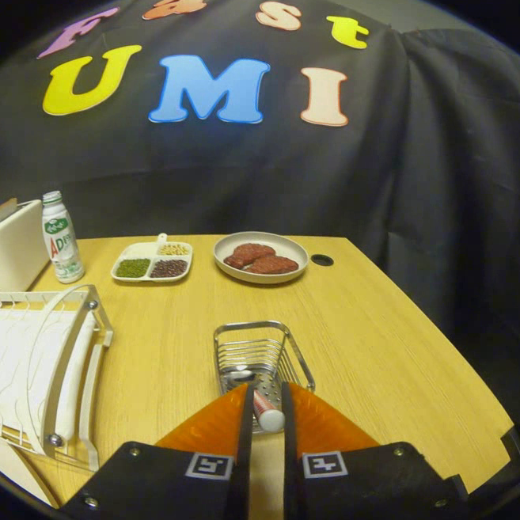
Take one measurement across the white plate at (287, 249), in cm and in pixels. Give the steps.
Actual span ≈ 18.7 cm
Opposite edges: (215, 257), (307, 257)
Apparent span = 307 − 215 = 92 px
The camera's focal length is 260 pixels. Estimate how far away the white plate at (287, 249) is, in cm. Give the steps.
Depth = focal length × actual span / apparent span = 260 × 18.7 / 92 = 52.8 cm
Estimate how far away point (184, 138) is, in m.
0.601
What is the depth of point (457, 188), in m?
0.627
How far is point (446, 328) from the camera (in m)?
0.763
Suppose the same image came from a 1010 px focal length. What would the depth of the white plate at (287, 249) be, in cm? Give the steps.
Depth = focal length × actual span / apparent span = 1010 × 18.7 / 92 = 205.3 cm
